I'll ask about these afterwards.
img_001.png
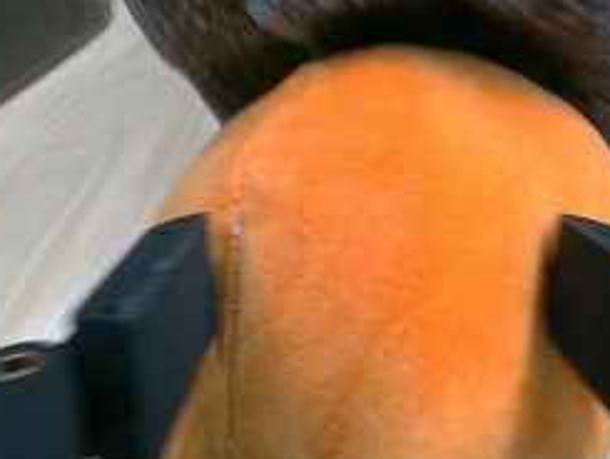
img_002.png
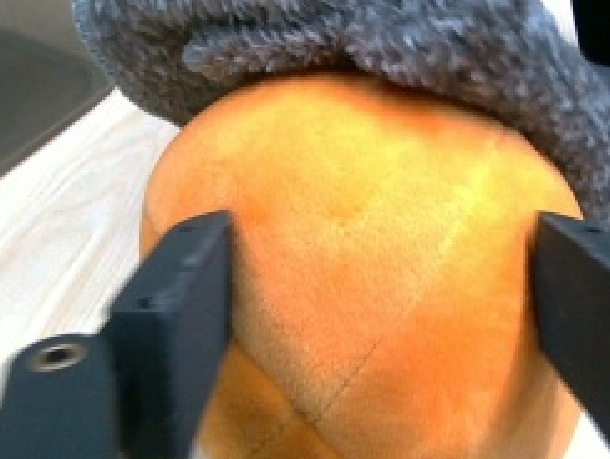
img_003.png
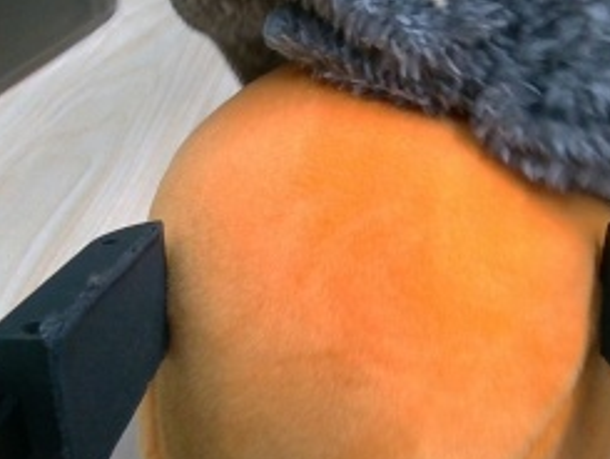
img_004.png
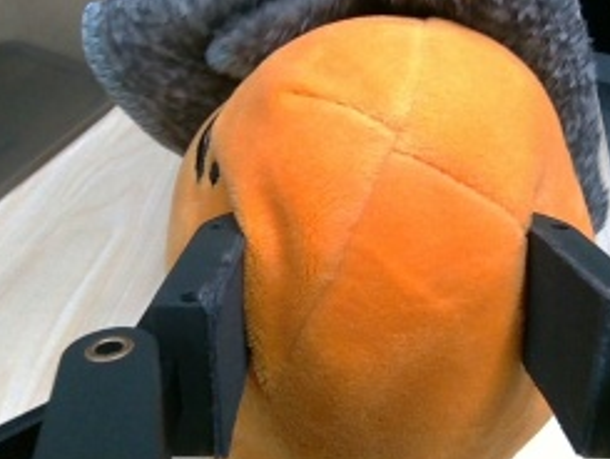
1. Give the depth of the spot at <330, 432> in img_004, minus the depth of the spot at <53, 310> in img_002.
-12.8 centimeters
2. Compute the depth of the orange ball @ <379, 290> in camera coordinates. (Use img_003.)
about 8.2 centimeters
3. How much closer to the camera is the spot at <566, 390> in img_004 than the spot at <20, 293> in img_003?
11.5 centimeters
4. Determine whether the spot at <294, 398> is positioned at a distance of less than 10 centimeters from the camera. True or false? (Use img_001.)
true
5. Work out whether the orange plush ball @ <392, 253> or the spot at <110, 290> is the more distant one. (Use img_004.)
the spot at <110, 290>
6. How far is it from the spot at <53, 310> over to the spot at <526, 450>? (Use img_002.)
about 18.3 centimeters
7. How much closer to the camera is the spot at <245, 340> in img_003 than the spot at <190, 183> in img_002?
2.1 centimeters
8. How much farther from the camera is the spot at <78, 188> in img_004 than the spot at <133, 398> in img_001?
20.5 centimeters
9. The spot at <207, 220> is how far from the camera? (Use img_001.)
about 8.9 centimeters
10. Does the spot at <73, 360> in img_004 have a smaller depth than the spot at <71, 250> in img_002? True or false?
true
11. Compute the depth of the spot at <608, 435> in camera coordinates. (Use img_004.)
about 7.4 centimeters
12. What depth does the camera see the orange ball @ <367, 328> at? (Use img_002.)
about 8.6 centimeters
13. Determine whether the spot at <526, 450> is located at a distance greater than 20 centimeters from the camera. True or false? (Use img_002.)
false
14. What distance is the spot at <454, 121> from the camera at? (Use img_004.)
about 8.3 centimeters
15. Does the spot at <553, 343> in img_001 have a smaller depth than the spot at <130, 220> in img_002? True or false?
true
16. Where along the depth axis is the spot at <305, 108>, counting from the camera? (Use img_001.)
about 9.3 centimeters
